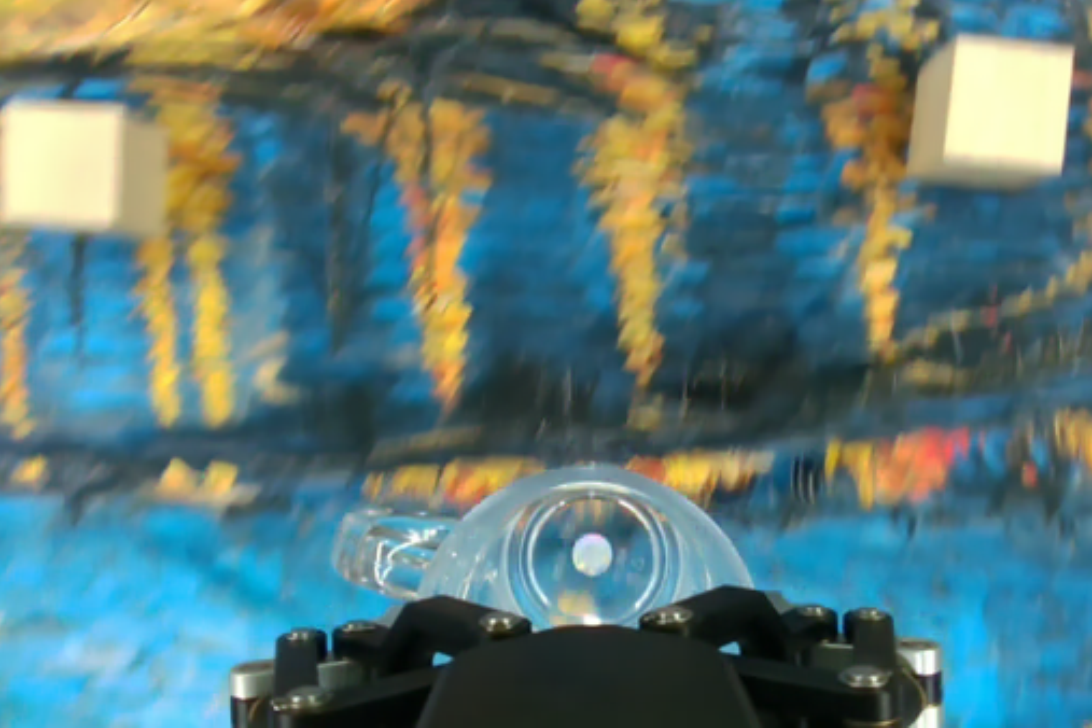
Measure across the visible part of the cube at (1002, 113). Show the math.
Actual span ≈ 7.6 cm
Edge pixels: (915, 104), (1067, 121)
Span in the image = √((1067 - 915)² + (121 - 104)²) = 153 px
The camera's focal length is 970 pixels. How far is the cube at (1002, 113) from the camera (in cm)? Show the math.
Distance = focal length · actual span / span in the image = 970 · 7.6 / 153 = 48.2 cm
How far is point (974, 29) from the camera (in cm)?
54.3
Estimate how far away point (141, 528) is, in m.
0.554
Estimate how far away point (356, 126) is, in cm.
54.7
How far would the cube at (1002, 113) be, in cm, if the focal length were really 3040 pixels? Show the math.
Distance = focal length · actual span / span in the image = 3040 · 7.6 / 153 = 151.0 cm
